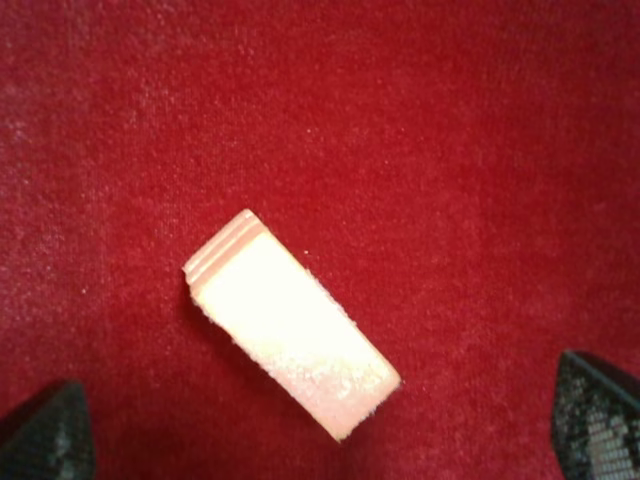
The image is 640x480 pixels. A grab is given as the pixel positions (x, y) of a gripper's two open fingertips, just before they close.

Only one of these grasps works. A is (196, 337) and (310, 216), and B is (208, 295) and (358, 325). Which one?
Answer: A

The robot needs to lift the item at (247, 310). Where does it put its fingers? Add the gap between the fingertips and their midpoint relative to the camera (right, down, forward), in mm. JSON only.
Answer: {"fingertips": [[227, 365], [344, 257]], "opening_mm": 50, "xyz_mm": [-10, 21, 190]}

